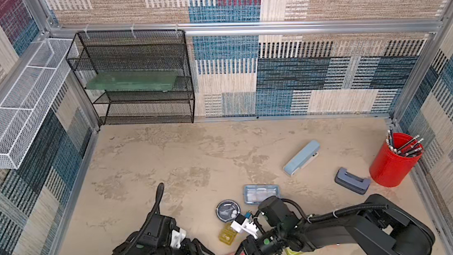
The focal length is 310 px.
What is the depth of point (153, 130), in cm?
120.6
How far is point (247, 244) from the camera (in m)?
0.800
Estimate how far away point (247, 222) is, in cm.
87.2
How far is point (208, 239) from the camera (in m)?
0.918
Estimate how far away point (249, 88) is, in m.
1.171
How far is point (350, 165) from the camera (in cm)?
109.8
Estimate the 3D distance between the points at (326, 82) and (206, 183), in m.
0.572
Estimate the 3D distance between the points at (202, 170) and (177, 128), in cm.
22.5
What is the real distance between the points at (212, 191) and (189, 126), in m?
0.312
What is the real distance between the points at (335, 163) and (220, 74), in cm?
51.4
